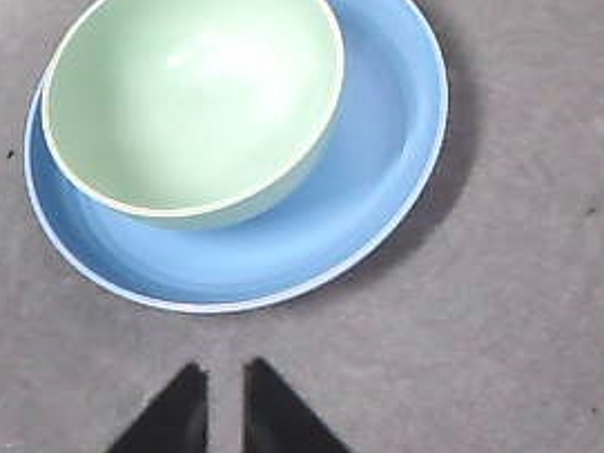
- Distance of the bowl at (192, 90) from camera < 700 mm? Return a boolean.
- true
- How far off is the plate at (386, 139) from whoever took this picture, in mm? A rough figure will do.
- 455 mm
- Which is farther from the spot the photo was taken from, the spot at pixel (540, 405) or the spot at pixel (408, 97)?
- the spot at pixel (408, 97)
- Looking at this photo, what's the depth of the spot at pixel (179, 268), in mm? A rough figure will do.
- 444 mm
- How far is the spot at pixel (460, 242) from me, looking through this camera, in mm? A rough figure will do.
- 434 mm
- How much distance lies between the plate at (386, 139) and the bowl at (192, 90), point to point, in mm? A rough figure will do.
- 96 mm
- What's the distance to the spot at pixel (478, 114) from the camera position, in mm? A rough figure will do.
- 460 mm
